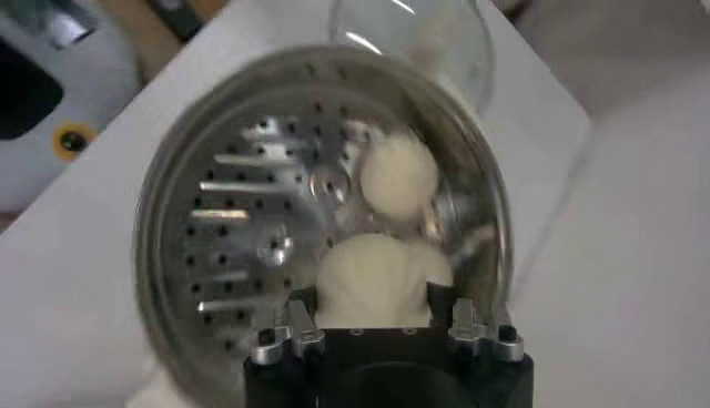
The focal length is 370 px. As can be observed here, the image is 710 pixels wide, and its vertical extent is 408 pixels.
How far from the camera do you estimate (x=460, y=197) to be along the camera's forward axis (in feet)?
1.20

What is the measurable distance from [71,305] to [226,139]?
260 mm

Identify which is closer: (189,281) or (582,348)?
(189,281)

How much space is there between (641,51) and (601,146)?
0.886 ft

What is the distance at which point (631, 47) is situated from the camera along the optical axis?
786 mm

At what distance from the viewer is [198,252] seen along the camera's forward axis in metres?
0.29

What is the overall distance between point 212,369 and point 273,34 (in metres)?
0.41

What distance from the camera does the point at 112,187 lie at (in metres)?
0.40

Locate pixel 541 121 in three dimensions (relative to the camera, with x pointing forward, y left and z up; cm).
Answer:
(65.7, -33.3, 16.2)

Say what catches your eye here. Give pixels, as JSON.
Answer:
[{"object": "soft bun", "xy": [375, 281]}]

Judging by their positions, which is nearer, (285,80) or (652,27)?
(285,80)

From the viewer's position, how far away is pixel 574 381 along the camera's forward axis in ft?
1.49

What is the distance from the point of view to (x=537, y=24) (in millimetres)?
1286

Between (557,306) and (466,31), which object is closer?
(557,306)

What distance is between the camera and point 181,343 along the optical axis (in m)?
0.28

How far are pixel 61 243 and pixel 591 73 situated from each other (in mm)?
1037

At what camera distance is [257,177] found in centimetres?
31.8

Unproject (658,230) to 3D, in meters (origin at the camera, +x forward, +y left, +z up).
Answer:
(0.489, -0.407, -0.026)
